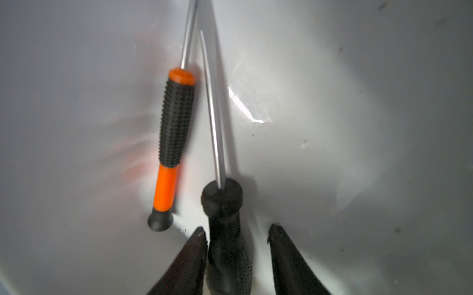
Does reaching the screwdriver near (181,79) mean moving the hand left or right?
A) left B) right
A)

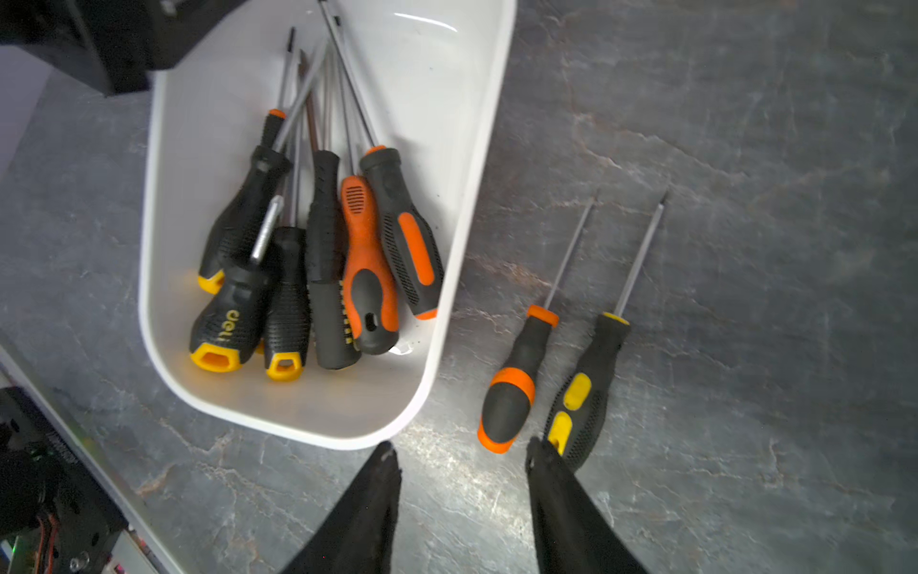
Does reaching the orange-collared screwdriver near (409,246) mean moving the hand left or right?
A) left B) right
A)

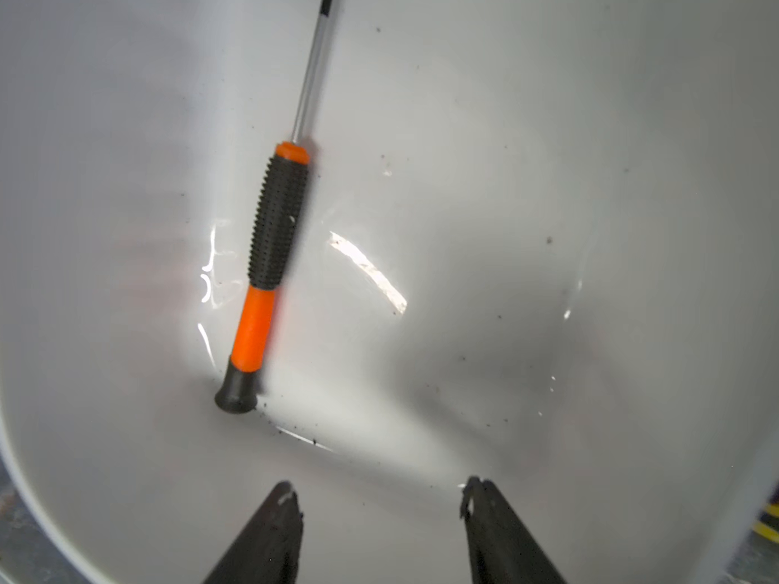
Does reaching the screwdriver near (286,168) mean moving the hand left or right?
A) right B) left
B)

